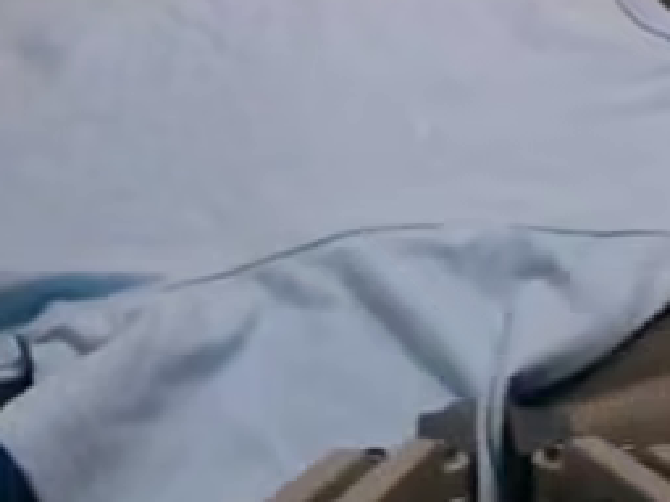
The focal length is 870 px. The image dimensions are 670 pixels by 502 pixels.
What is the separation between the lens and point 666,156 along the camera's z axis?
0.279 metres

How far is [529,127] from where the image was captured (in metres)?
0.295

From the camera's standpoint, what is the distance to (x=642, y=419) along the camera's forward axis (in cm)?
22.9

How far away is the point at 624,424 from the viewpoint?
0.768 ft

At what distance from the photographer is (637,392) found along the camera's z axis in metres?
0.236
